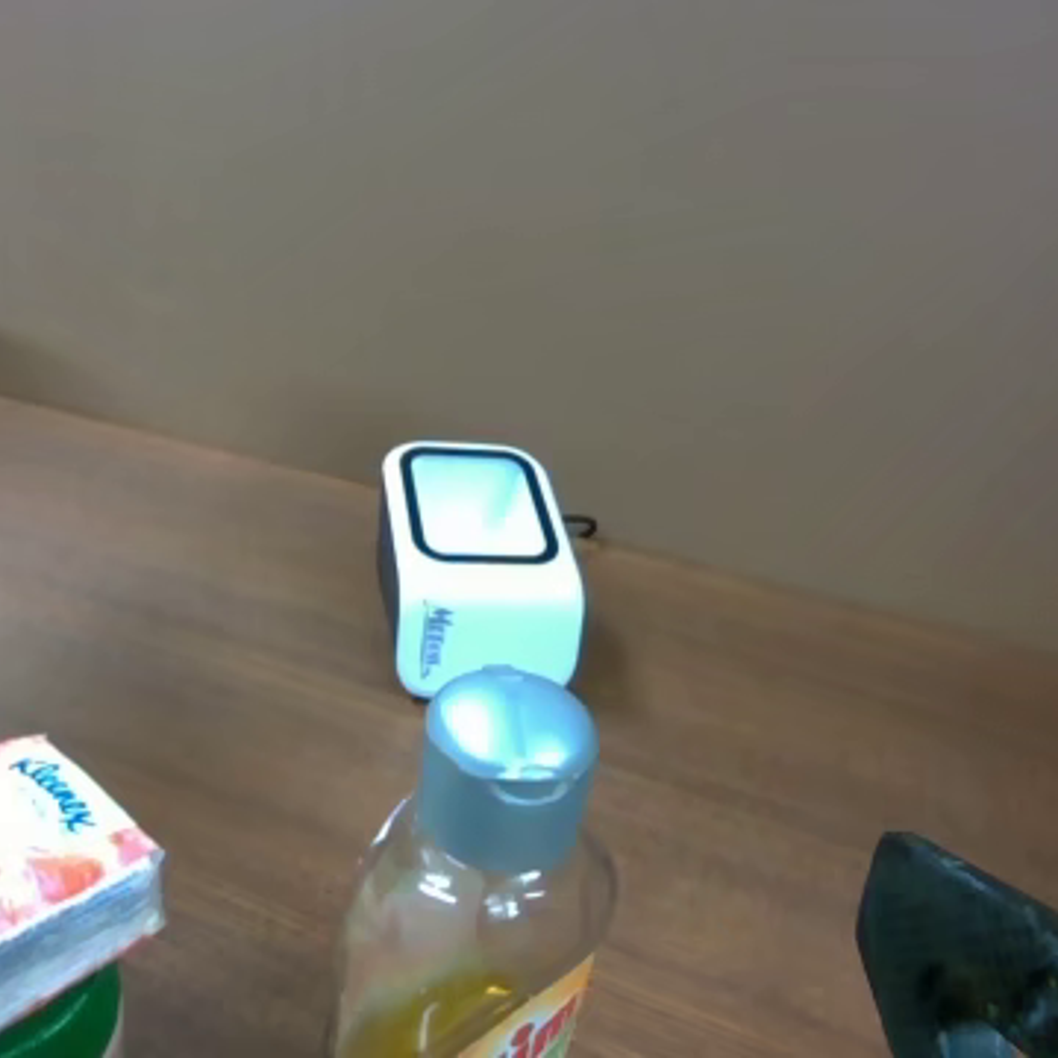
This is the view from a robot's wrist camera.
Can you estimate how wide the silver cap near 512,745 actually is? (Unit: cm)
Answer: 2.9
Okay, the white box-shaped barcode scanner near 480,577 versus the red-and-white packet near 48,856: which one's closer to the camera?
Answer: red-and-white packet
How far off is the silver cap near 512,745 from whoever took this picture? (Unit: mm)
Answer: 167
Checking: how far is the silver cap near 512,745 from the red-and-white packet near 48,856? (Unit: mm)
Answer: 103
